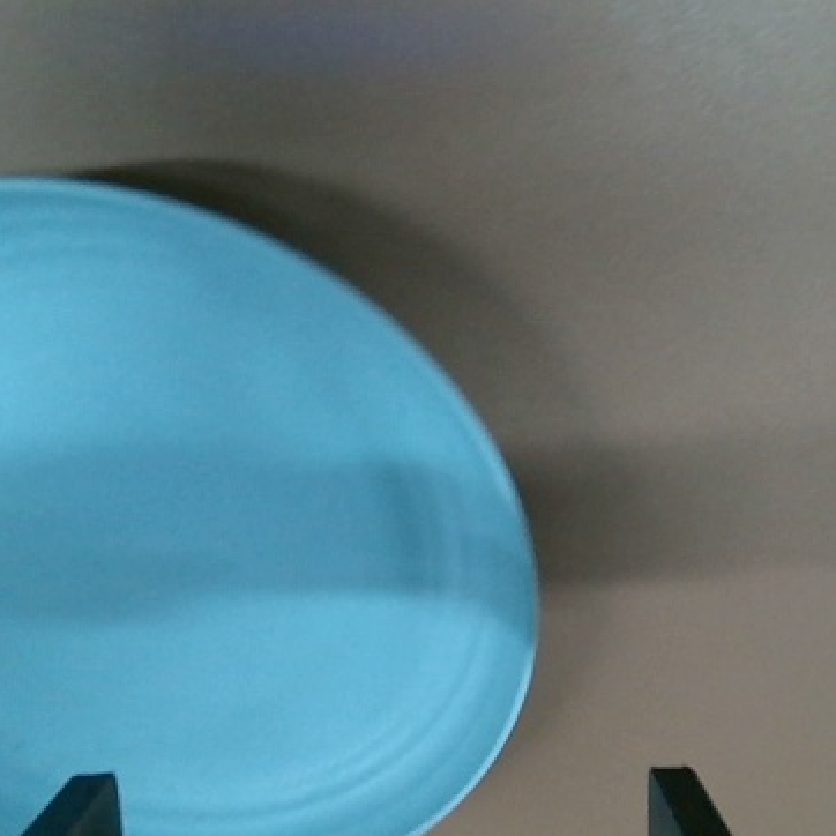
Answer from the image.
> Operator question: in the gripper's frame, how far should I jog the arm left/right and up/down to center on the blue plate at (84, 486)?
0.079 m to the left; 0.045 m up
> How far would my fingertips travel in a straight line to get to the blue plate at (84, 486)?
0.112 m
